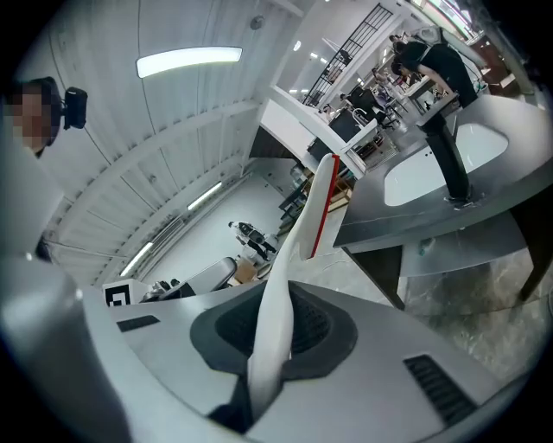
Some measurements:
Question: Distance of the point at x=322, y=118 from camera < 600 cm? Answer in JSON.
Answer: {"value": true}

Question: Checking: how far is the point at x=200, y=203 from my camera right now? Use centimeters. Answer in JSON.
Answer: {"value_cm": 412}

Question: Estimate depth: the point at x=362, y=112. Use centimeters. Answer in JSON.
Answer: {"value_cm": 189}

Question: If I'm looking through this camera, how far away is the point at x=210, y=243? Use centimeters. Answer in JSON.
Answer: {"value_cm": 409}

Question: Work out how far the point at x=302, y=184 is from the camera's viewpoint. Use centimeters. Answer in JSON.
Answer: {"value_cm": 294}

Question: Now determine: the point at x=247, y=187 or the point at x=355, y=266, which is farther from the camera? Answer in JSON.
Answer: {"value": "point at x=247, y=187"}

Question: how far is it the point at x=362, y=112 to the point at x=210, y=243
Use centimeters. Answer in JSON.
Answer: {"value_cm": 537}

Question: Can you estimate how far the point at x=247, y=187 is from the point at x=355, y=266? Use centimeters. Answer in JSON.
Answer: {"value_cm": 473}

